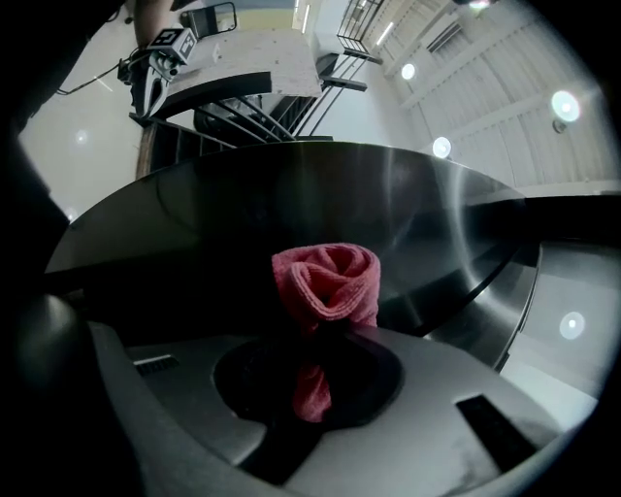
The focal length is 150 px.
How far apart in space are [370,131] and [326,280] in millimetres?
4449

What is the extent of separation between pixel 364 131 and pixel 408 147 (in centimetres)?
153.1

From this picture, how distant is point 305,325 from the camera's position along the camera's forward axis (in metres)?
0.09

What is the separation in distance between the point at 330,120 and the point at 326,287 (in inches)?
160.91

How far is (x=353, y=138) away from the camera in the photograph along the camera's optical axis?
3.04 metres

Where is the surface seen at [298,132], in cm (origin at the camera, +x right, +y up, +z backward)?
(-19.0, 166.1, -187.3)

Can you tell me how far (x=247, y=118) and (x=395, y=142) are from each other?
12.913 feet

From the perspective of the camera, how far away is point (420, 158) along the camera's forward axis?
0.12 meters

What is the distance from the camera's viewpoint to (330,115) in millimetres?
2843

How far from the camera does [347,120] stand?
2936mm

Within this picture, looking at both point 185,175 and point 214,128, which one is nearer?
point 185,175

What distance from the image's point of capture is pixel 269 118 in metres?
1.31

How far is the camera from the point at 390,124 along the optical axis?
123.64 inches

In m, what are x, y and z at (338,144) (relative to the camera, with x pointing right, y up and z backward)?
(0.022, 0.080, -0.104)

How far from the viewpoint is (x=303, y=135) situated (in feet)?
6.70

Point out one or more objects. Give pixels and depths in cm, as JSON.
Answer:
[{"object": "pink cloth", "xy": [324, 281], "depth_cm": 9.2}]
